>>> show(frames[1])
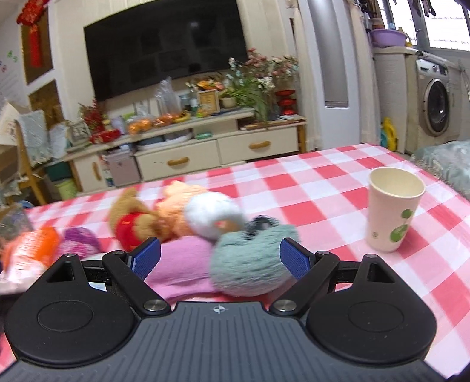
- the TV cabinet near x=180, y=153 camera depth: 128.9 centimetres
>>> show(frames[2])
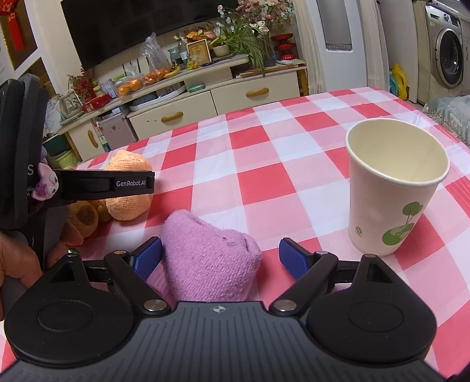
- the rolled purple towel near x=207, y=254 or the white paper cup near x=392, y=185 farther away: the rolled purple towel
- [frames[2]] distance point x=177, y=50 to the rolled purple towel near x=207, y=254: 139.2 centimetres
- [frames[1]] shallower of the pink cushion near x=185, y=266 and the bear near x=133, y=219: the pink cushion
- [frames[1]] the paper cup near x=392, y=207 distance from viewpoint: 17.2 centimetres
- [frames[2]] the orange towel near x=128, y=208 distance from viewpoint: 21.8 centimetres
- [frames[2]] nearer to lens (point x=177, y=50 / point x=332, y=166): point x=332, y=166
